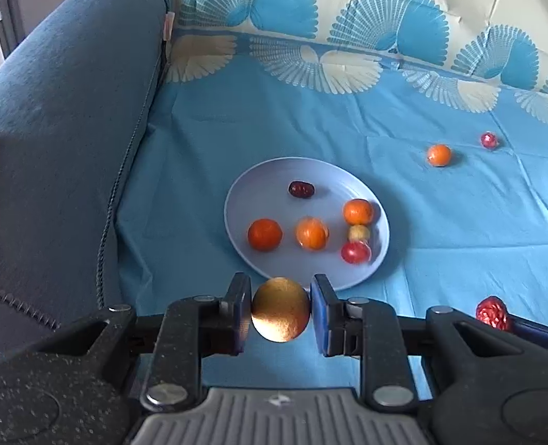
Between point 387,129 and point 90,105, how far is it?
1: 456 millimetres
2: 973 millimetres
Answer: 1
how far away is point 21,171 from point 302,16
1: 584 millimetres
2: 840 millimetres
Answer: 1
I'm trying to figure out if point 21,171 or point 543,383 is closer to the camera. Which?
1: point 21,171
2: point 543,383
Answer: 2
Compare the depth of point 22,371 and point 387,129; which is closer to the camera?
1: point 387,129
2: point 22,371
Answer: 2
